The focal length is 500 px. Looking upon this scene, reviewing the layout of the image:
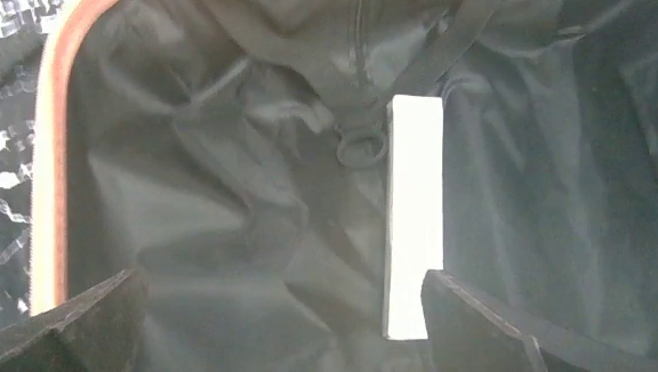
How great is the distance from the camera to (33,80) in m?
0.383

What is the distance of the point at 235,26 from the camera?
34.0 centimetres

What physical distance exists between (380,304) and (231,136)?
0.153 meters

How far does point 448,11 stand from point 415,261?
186mm

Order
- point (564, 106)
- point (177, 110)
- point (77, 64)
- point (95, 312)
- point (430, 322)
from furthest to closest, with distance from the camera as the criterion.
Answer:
point (564, 106), point (177, 110), point (77, 64), point (430, 322), point (95, 312)

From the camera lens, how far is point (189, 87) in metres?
0.353

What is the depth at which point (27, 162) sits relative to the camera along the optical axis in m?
0.361

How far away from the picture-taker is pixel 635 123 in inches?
13.87

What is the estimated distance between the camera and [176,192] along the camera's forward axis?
12.80 inches

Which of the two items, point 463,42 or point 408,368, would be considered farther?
point 463,42

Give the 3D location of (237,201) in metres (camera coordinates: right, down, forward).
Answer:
(-0.063, 0.011, 0.331)

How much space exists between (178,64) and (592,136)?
11.67 inches

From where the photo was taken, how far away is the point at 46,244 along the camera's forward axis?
0.235 metres

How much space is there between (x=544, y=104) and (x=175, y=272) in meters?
0.291

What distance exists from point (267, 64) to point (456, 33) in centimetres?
13.7

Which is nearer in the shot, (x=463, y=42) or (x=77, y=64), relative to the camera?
(x=77, y=64)

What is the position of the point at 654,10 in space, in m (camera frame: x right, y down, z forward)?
(0.207, -0.111, 0.338)

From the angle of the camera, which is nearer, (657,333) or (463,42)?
(657,333)

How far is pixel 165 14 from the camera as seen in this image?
313 mm

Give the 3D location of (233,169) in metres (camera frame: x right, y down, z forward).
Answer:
(-0.066, -0.011, 0.339)

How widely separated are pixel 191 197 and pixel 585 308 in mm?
271

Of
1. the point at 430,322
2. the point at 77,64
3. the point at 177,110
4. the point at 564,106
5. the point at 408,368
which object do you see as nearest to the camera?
the point at 430,322

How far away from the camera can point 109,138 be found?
0.310m
